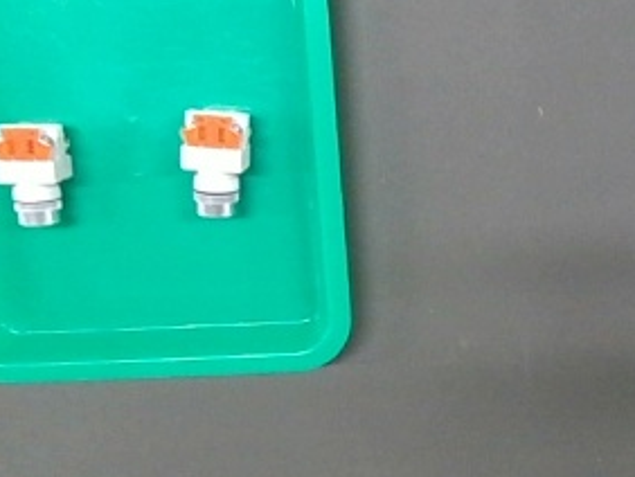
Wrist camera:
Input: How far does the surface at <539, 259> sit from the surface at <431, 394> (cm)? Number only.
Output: 12.0
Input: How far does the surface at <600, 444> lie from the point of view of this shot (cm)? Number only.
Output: 58.6
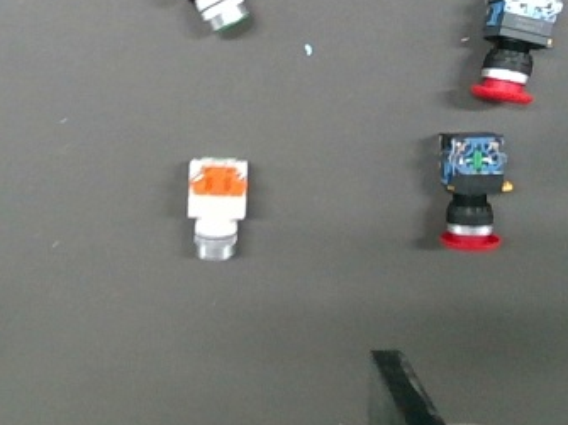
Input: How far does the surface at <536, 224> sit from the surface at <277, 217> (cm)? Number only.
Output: 17.9
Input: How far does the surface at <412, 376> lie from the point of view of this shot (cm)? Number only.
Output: 14.2
